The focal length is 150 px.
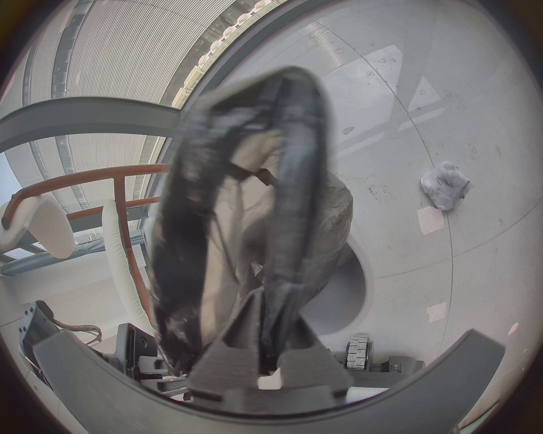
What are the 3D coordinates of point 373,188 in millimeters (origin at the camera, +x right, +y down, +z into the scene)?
(251, -71, 314)

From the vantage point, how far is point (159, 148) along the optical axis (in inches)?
32.53

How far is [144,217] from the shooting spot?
150.3 cm

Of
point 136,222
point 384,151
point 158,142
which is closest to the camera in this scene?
point 384,151

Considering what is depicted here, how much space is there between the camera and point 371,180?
1.027ft

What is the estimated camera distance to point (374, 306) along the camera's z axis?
1.099 ft

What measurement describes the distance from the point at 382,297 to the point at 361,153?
39.6 centimetres

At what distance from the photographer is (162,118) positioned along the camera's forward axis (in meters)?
0.554

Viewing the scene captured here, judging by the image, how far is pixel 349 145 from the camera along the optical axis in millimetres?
325

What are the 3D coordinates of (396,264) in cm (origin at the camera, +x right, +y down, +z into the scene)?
(32.5, 12.0, 30.0)

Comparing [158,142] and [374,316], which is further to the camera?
[158,142]

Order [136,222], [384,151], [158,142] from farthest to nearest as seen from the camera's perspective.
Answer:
[136,222]
[158,142]
[384,151]

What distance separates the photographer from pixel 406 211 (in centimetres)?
27.5

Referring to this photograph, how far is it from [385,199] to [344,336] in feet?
1.531

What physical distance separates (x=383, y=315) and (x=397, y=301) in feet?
0.209

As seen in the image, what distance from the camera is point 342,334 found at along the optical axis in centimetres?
39.5

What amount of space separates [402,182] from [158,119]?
39.41 inches

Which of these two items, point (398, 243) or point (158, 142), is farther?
point (158, 142)

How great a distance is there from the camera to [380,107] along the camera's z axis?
0.259m

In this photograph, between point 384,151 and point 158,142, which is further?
point 158,142

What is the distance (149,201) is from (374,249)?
879 millimetres

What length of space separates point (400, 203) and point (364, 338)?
1.331 ft

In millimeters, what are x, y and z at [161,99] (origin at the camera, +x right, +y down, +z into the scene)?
(-583, -631, 531)
